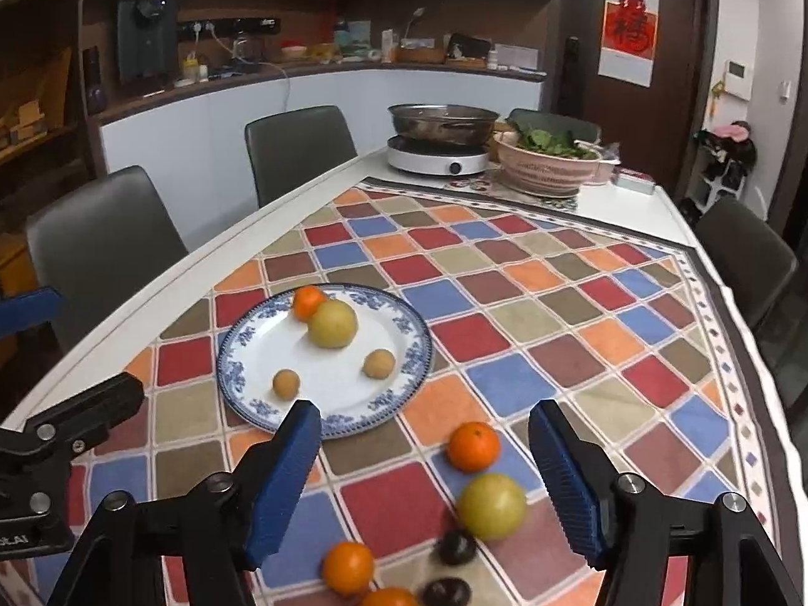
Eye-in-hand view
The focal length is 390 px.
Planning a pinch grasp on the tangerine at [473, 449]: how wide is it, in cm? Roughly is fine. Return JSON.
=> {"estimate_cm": 4}
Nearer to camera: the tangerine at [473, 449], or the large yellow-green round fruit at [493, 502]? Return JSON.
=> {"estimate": "large yellow-green round fruit"}
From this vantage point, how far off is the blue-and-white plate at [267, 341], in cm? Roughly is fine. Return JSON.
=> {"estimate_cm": 38}
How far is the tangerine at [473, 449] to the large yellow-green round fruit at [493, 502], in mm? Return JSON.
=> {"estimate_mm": 53}
